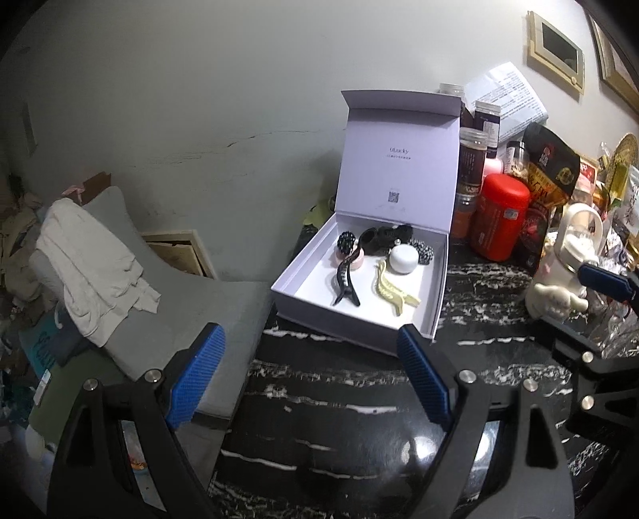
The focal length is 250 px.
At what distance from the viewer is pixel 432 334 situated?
24.9 cm

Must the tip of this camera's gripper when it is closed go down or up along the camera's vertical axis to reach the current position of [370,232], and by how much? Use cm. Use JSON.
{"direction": "up", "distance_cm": 7.8}

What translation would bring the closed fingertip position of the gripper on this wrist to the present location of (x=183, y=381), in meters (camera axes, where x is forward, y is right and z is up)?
(-0.061, -0.045, -0.009)

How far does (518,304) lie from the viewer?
0.306 m

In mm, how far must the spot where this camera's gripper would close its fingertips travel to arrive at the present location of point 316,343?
214

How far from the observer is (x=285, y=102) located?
51.1 cm

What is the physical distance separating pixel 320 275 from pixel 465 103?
1.617 feet

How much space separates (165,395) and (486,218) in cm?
49.7

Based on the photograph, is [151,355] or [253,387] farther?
[151,355]

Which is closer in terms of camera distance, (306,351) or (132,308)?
(306,351)

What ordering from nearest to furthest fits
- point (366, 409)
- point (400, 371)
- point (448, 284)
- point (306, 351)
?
1. point (366, 409)
2. point (400, 371)
3. point (306, 351)
4. point (448, 284)

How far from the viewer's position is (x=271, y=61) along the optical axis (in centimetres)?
44.6

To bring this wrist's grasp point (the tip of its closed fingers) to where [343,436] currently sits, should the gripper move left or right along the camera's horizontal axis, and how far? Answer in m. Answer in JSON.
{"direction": "right", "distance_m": 0.035}

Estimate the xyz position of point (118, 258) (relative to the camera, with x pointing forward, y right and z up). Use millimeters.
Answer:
(620, -635, -7)

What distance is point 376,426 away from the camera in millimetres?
223

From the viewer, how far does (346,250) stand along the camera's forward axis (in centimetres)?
40.1

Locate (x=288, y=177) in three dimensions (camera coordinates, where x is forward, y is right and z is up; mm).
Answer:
(634, -62, 212)

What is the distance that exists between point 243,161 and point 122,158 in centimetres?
54.1

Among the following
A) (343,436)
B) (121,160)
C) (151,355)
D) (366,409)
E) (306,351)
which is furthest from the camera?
(121,160)

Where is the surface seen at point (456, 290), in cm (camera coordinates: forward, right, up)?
(36.1, 24.4, -5.8)

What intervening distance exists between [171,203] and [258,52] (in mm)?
584

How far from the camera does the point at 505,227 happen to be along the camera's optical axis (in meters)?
0.341

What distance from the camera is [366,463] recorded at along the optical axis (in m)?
0.189

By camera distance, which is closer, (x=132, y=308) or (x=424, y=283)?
(x=424, y=283)

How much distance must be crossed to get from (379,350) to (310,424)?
0.132m

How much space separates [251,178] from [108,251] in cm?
52.7

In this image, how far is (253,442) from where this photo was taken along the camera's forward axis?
0.219 m
